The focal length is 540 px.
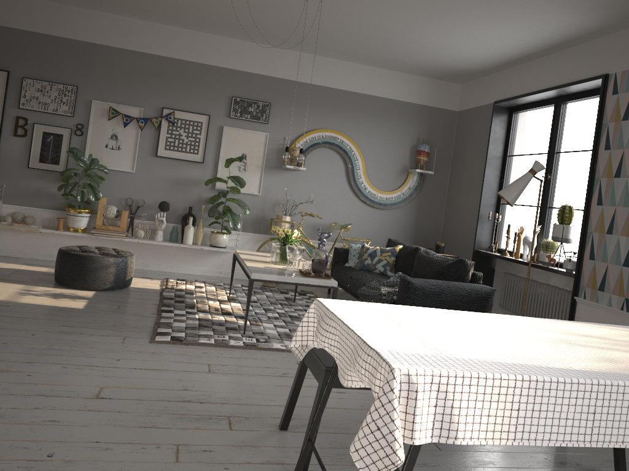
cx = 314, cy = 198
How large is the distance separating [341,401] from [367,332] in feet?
5.67

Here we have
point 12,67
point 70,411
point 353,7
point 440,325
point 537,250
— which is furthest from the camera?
point 12,67

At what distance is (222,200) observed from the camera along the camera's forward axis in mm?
6868

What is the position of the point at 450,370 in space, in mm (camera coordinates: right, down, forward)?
(343, 433, 1370)

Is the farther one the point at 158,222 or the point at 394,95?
the point at 394,95

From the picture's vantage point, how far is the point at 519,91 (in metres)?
6.21

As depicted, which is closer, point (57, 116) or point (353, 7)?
point (353, 7)

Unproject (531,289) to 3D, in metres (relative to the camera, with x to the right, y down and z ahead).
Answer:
(2.32, 0.97, 5.82)

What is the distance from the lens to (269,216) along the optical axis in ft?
23.0

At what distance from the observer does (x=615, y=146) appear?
4.70 m

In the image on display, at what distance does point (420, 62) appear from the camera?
673 centimetres

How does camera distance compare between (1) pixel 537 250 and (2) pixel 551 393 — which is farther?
(1) pixel 537 250

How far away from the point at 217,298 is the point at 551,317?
342 cm

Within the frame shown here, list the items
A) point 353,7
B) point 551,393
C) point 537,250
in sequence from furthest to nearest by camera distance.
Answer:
point 537,250 > point 353,7 > point 551,393

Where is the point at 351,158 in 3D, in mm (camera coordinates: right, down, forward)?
(484, -529, 7202)

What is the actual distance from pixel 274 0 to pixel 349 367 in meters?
4.37

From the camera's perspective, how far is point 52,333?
12.2 ft

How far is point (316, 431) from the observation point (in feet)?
6.80

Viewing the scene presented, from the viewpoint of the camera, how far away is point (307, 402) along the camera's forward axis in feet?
10.2

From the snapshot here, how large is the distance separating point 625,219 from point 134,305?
4248 mm

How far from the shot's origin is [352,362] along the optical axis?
158 centimetres

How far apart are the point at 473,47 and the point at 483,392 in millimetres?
5116

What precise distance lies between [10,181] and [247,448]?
518cm
